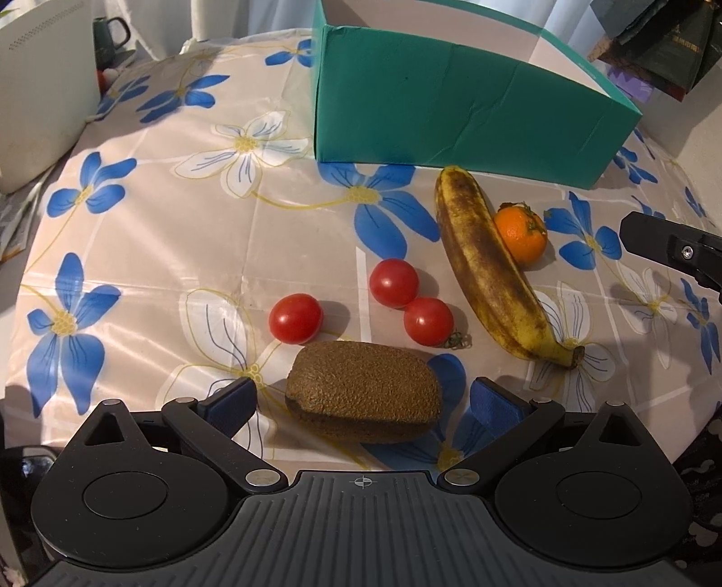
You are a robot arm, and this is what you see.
- Find the distance between the spot at pixel column 281, row 211 and the camera.
- 21.3 centimeters
- Find the distance between the spot at pixel column 520, row 160 and the camera.
- 25.0 centimeters
- Find the distance between the spot at pixel column 225, row 303 and the camera.
- 18.0 centimeters
- Find the distance between the spot at pixel column 401, row 518 and the camera.
- 5.0 centimeters
